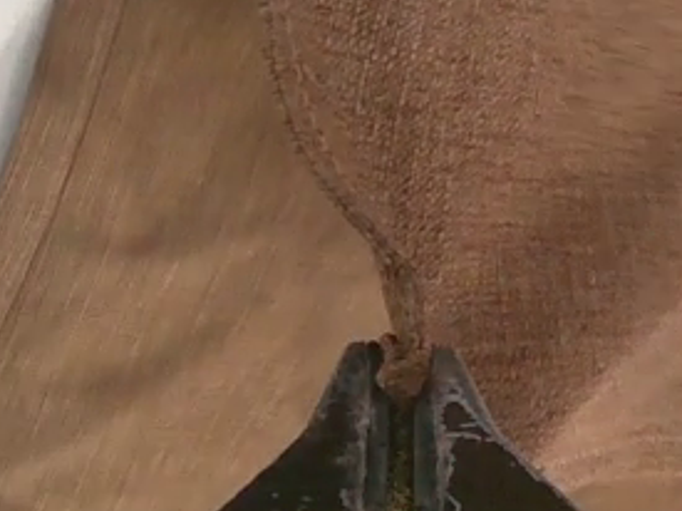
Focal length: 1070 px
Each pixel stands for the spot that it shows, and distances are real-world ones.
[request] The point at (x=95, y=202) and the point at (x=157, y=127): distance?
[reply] 1.8 cm
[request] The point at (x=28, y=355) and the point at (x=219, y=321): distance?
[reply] 3.8 cm
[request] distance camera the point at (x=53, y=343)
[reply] 21.2 cm
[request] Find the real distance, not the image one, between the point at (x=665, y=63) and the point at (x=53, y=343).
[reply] 13.8 cm
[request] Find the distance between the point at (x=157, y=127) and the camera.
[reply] 19.5 cm
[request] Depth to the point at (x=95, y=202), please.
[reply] 19.9 cm
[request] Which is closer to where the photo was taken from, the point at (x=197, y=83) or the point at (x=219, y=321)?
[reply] The point at (x=197, y=83)
